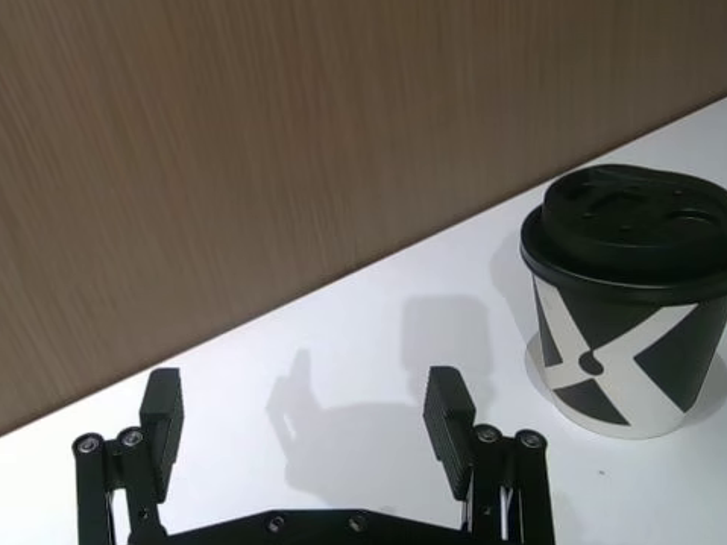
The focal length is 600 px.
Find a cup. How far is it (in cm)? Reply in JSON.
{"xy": [639, 254], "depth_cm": 21.9}
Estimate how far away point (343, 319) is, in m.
0.410
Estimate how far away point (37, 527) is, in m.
0.312
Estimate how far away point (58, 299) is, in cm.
35.7
